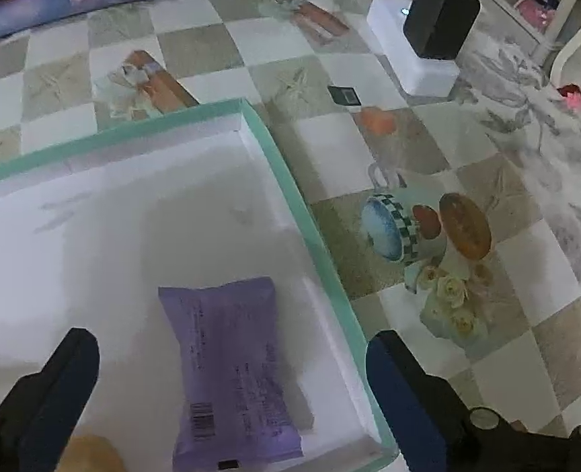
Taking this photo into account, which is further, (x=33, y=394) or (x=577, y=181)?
(x=577, y=181)

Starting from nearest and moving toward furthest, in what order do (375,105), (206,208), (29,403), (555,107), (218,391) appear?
1. (29,403)
2. (218,391)
3. (206,208)
4. (375,105)
5. (555,107)

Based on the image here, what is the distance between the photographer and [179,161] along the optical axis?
262 millimetres

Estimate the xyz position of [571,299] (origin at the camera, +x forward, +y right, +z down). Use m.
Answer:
(0.263, 0.218, 0.050)

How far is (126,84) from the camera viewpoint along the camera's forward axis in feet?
0.955

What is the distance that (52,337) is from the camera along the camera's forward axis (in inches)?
7.87

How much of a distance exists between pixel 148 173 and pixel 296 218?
102 millimetres

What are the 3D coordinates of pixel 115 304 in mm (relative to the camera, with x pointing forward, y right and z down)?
(215, -97, 40)

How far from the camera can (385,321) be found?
0.781 feet

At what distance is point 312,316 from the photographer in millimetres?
229

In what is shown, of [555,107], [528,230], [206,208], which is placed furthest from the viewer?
[555,107]

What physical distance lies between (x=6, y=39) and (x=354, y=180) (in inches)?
14.34

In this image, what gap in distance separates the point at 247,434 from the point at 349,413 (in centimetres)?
5.7

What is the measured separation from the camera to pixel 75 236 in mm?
228

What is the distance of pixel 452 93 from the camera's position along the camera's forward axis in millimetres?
346

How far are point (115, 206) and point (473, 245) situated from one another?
24.2cm

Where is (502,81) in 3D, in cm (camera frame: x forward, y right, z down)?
(37.3, 22.9, -15.7)

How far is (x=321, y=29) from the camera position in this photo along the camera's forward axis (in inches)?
13.84

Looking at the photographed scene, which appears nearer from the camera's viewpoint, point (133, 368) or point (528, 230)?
point (133, 368)

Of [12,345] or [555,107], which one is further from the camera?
[555,107]

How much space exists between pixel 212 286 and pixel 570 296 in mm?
264

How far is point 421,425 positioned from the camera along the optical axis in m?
0.080

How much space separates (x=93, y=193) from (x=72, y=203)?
0.015 m
